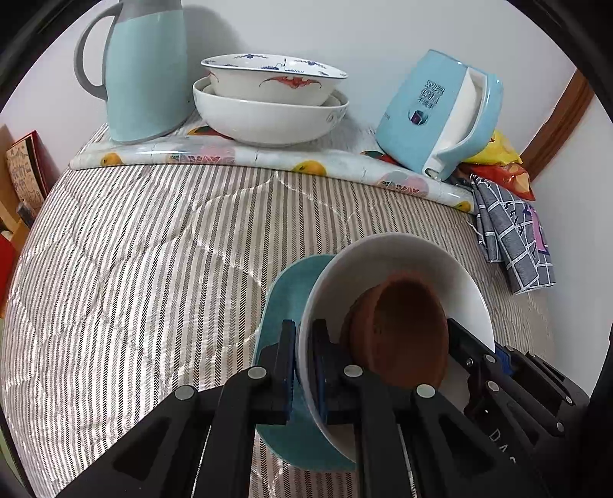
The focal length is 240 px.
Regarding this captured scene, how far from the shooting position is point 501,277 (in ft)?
0.897

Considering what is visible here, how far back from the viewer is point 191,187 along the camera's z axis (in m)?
0.217

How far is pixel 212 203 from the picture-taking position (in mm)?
212

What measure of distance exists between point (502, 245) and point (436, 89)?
0.784 feet

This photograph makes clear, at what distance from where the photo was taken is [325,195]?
25.1cm

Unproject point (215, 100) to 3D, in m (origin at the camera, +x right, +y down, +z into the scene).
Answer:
(-0.084, -0.160, 0.175)

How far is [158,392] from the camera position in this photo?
0.129m

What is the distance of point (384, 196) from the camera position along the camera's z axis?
0.274m

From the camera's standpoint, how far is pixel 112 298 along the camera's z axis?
149 mm

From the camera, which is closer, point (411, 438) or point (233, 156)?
point (411, 438)

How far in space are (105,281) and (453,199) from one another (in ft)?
1.422

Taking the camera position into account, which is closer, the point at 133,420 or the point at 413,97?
the point at 133,420

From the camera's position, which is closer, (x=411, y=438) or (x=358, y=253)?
(x=411, y=438)

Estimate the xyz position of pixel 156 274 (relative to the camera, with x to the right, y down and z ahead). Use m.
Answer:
(-0.122, 0.007, 0.169)

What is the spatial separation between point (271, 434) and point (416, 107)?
1.244ft

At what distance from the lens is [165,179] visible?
21.5 cm

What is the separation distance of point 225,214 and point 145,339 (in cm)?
13.3
